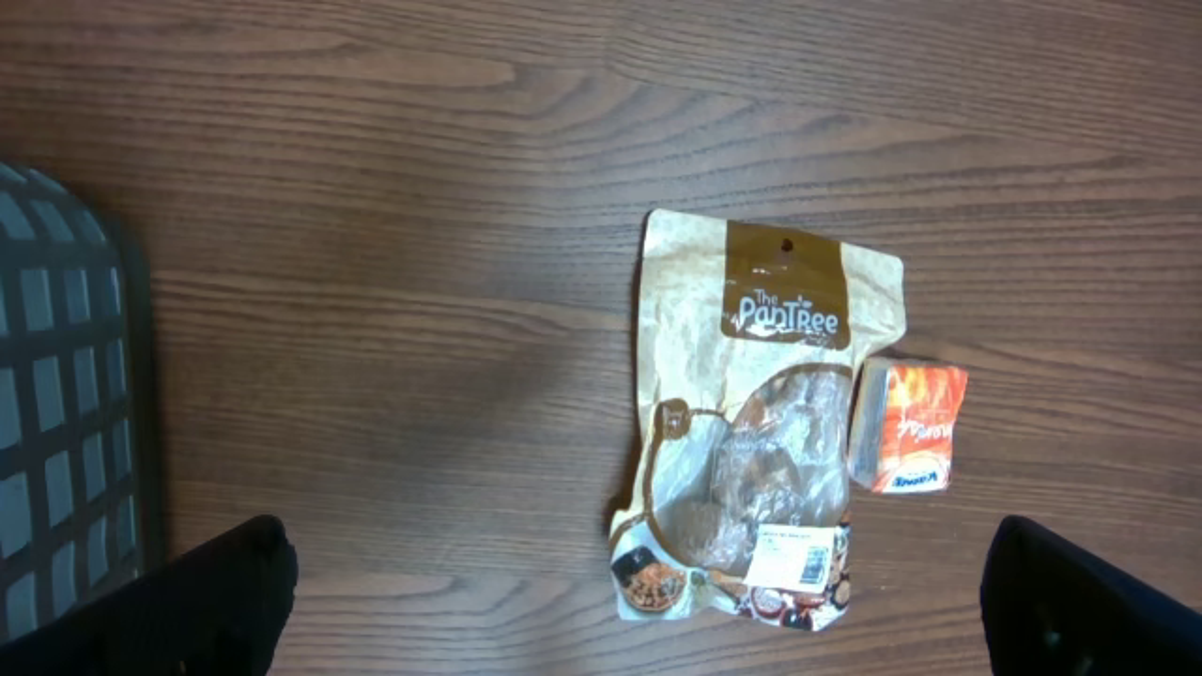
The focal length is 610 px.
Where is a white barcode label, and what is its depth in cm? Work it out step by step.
Position in the image: (791, 560)
Opposite edges: (785, 588), (793, 526)
Size in pixels = √((793 - 785)² + (588 - 526)²) = 63 px
True size ≈ 3.5 cm
Depth = focal length · true size / size in pixels = 610 · 3.5 / 63 = 33.9 cm
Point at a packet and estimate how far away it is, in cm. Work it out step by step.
Position in the image: (770, 301)
Opposite edges: (736, 612), (781, 230)
Size in pixels = √((781 - 736)² + (612 - 230)²) = 385 px
True size ≈ 21.3 cm
Depth = focal length · true size / size in pixels = 610 · 21.3 / 385 = 33.7 cm
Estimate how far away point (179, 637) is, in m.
0.069
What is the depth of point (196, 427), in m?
0.322
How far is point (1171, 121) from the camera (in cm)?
36.2
